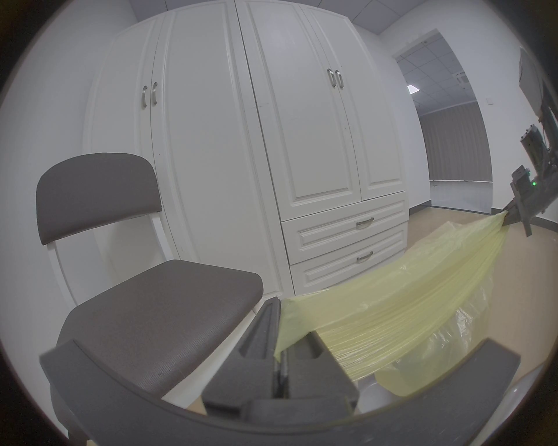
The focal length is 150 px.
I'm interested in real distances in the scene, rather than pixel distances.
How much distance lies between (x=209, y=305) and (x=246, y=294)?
52 millimetres

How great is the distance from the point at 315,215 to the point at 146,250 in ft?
2.216

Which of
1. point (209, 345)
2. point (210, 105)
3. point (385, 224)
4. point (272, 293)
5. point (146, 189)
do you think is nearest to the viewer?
point (209, 345)

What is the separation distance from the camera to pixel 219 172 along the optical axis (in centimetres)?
47.8

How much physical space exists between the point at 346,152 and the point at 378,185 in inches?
9.88

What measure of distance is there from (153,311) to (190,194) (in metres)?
0.398

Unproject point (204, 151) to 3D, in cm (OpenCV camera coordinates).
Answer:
(-25.5, -24.6, 45.2)

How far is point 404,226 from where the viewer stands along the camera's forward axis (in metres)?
0.752

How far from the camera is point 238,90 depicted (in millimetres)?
435

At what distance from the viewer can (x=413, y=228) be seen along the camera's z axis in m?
1.187

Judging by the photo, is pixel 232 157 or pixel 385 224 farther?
pixel 385 224

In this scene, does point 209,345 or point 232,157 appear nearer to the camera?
point 209,345

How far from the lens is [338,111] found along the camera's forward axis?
1.783 feet

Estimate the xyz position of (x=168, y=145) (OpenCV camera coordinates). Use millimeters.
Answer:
(-384, -271, 414)

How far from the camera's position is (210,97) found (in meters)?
0.416

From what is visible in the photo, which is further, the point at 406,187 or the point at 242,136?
the point at 406,187

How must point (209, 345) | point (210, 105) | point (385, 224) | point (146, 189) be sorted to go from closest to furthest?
point (209, 345) < point (146, 189) < point (210, 105) < point (385, 224)

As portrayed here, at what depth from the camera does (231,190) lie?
499 millimetres

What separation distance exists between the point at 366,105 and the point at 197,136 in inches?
31.13

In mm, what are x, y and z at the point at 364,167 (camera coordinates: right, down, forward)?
(395, -262, 618)

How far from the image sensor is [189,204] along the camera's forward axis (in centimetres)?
47.1

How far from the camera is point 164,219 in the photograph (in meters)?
0.453

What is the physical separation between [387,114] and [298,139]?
61.2cm
